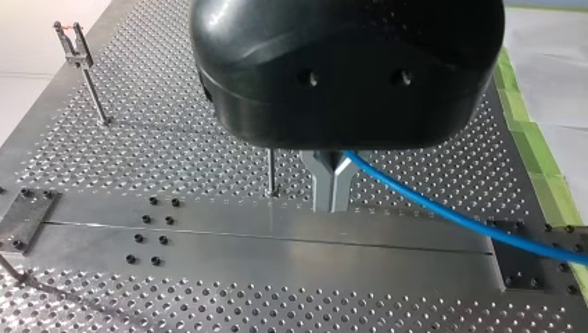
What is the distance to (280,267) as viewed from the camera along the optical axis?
51.3 cm

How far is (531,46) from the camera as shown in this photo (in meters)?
0.88

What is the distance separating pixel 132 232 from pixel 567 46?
0.92 metres

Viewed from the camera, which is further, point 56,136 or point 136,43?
point 136,43

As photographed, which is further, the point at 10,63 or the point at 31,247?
the point at 10,63

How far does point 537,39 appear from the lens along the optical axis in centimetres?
90.5

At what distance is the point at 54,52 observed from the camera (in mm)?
1814

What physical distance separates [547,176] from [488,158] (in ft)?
0.28

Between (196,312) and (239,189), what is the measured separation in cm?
18.5

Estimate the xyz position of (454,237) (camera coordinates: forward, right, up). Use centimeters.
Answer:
(55.0, 20.4, -8.1)

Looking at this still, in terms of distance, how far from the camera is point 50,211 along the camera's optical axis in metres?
0.56

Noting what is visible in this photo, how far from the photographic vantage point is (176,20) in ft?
2.97

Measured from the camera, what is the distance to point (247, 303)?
480 mm

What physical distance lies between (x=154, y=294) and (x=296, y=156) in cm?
28.2

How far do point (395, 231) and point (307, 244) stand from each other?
119mm

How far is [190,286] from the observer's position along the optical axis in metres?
0.49

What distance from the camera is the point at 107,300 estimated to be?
47.7 centimetres

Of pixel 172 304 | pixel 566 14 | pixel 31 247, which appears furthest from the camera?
pixel 566 14

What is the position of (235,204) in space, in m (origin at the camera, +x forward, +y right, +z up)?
(0.576, -0.085, -0.040)

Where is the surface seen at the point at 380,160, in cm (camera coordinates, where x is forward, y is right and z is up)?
(64.2, 12.7, 2.4)

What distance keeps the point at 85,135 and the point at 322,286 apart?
0.44 meters

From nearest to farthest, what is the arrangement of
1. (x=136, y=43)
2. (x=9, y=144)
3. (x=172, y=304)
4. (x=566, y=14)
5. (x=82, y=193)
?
(x=172, y=304), (x=82, y=193), (x=9, y=144), (x=136, y=43), (x=566, y=14)

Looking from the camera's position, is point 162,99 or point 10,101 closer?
point 162,99
